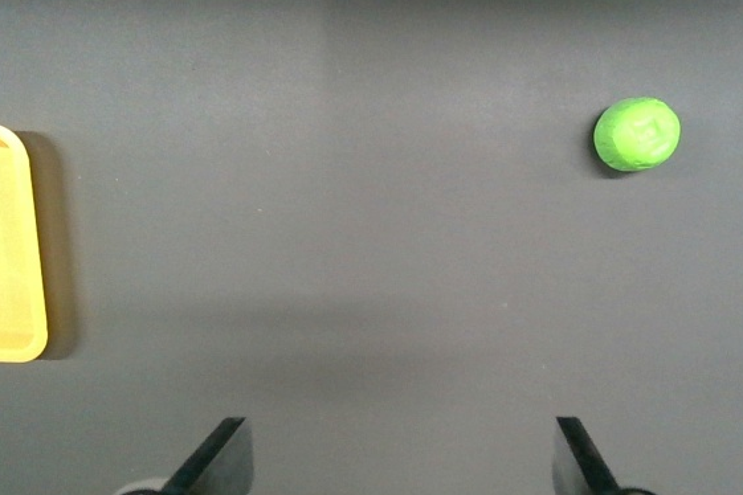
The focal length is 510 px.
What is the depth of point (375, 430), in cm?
61.1
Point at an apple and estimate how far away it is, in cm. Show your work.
Location: (636, 133)
Opposite edges: (637, 98), (637, 171)
Apparent size = 171 - 98 = 73 px
Actual size: about 6.8 cm
Distance = focal length * actual size / apparent size = 510 * 6.8 / 73 = 47.5 cm
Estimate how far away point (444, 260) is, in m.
0.571
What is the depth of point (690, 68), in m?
0.526
